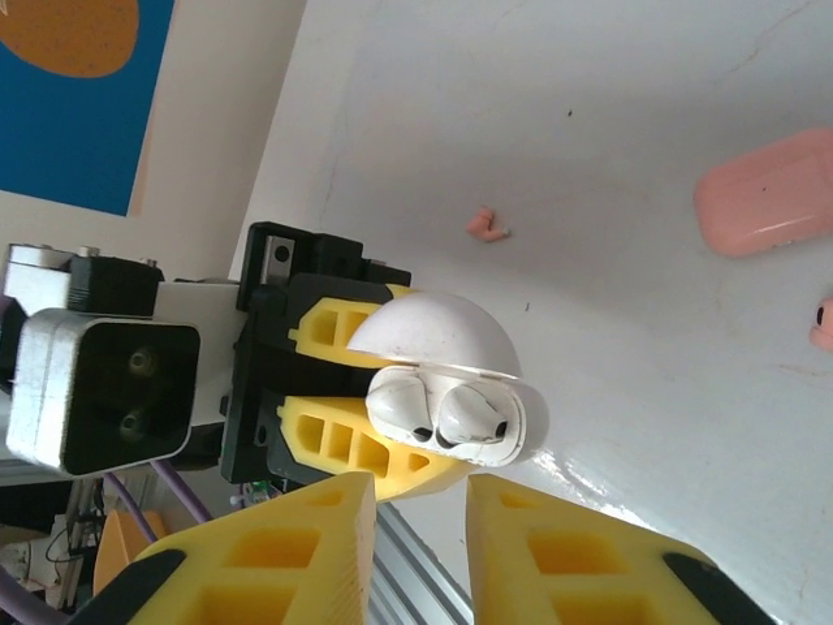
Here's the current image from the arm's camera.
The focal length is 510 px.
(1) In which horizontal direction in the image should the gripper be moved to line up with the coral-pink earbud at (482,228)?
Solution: Right.
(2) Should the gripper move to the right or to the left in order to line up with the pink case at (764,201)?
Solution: Right.
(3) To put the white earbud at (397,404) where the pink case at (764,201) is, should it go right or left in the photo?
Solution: Right.
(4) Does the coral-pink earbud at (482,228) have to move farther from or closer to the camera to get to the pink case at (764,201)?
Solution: Closer.
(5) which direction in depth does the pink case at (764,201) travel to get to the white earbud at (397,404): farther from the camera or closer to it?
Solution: Closer.
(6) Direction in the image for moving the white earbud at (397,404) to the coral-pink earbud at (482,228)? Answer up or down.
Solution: Up.
